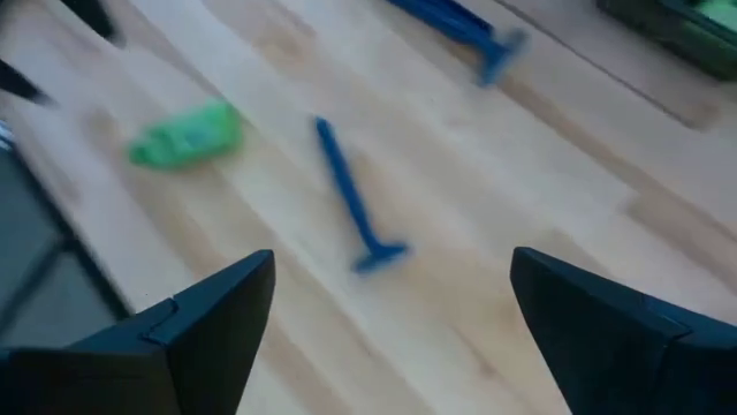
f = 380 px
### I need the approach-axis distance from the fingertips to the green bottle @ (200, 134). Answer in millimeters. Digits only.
185

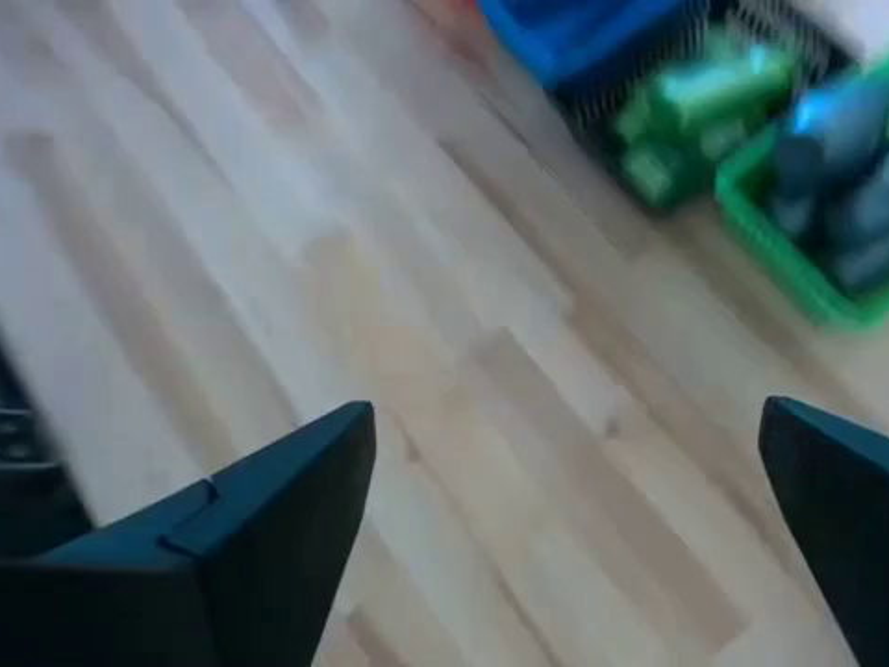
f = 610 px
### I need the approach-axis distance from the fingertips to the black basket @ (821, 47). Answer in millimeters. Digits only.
308

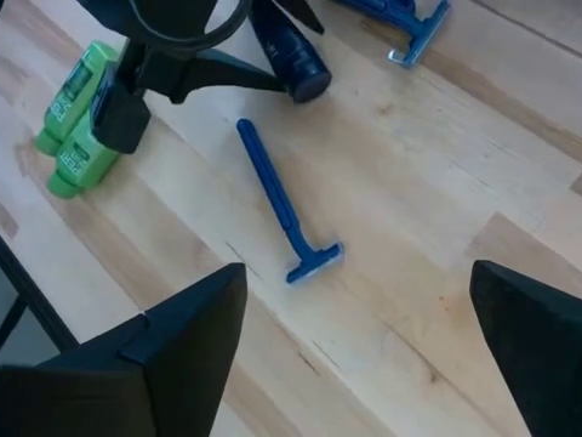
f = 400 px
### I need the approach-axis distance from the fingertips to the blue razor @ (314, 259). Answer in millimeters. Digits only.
121

